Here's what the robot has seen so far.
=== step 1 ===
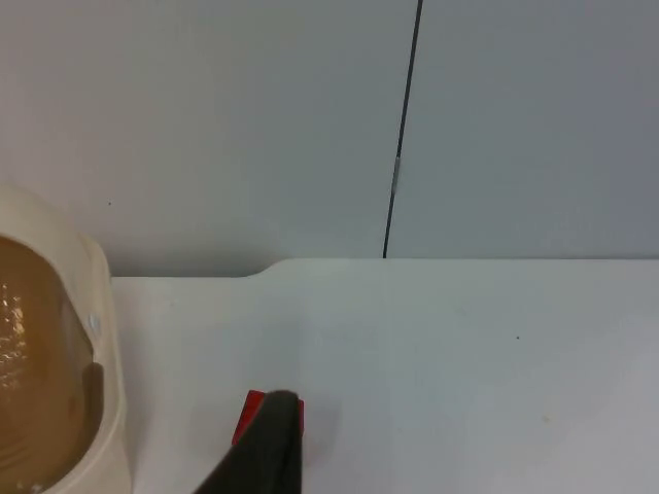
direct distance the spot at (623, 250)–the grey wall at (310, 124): 41.0 centimeters
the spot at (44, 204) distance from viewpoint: 46.6 centimeters
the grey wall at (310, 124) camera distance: 58.8 centimeters
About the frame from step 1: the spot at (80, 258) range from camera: 48.7 centimeters
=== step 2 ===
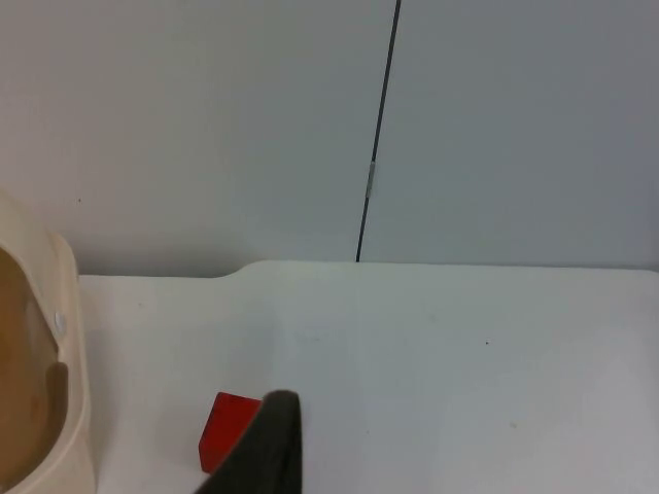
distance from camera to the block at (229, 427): 51.1 centimeters
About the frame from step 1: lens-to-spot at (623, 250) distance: 74.1 centimeters
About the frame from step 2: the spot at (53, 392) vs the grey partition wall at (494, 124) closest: The spot at (53, 392)
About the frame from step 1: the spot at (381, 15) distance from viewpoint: 51.3 centimeters
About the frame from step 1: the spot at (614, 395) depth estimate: 60.8 centimeters
